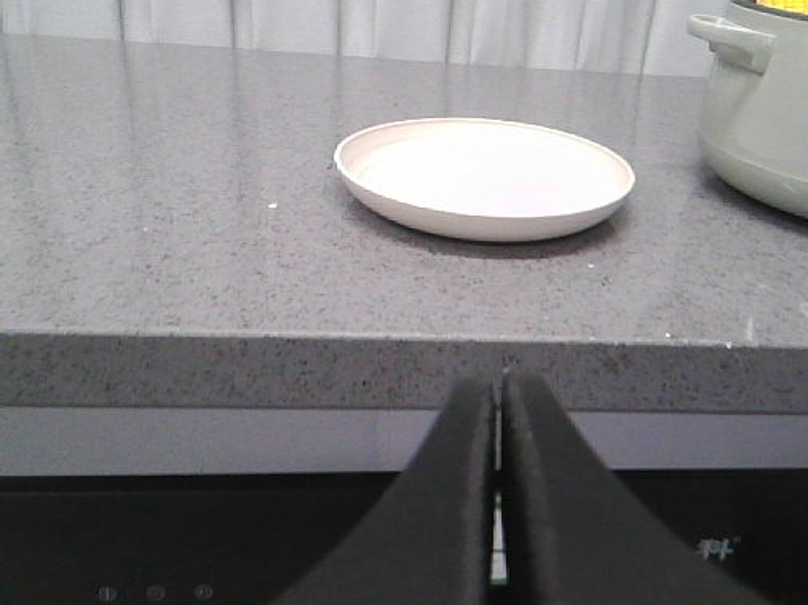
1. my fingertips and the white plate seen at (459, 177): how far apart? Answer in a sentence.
It measures 43.4 centimeters.
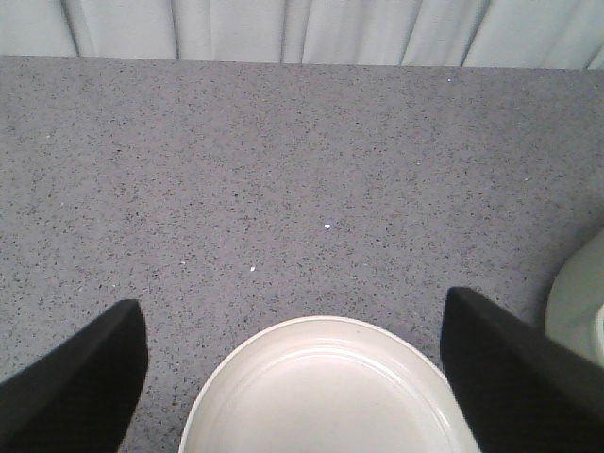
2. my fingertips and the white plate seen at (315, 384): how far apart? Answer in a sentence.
It measures 24.5 centimeters.
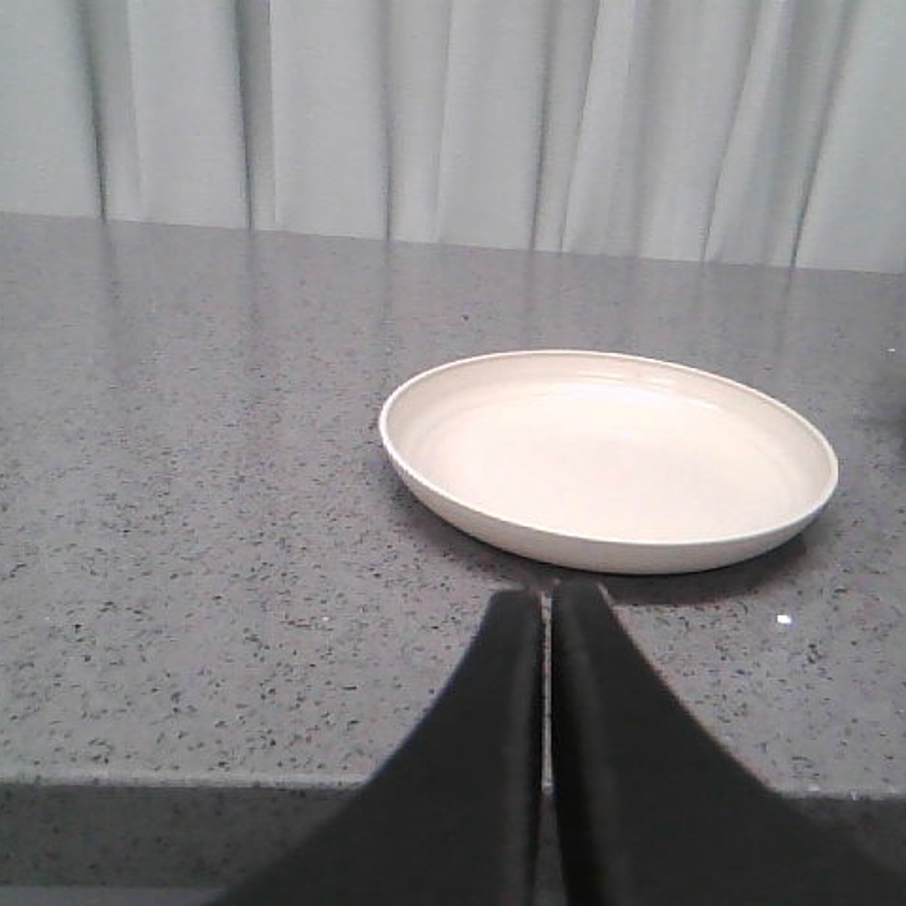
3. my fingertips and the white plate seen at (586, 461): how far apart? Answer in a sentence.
It measures 30.7 centimeters.
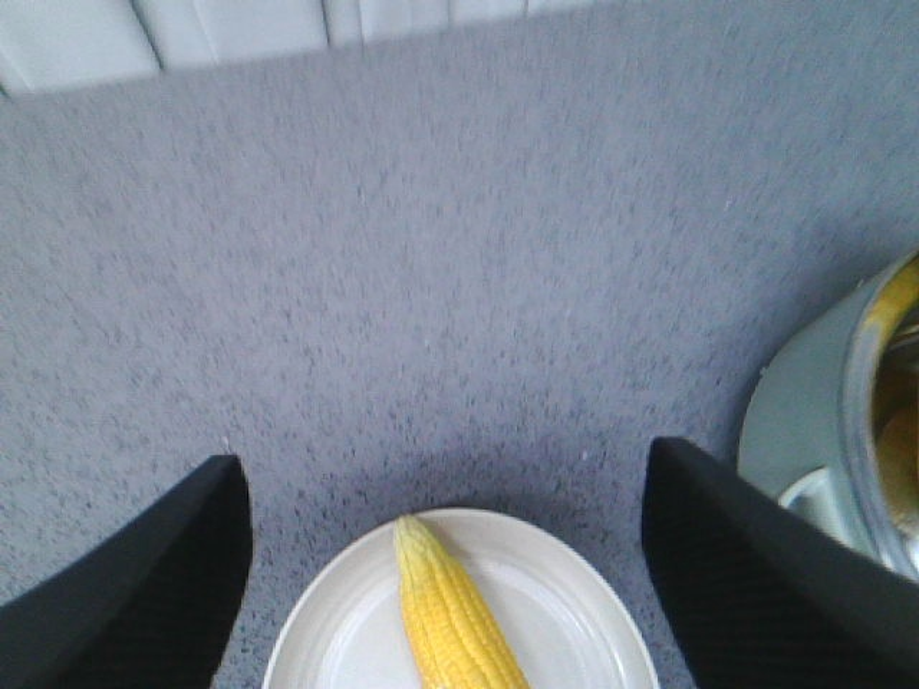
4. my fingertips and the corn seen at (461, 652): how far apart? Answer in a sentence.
It measures 25.8 centimeters.
